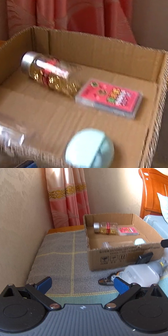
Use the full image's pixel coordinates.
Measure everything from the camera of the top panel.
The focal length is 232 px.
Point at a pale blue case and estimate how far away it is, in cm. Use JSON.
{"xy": [89, 150], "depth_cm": 24.8}
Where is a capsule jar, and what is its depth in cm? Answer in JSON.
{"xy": [49, 73], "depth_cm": 32.5}
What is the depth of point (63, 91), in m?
0.335
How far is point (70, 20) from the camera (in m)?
0.709
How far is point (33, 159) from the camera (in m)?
0.188
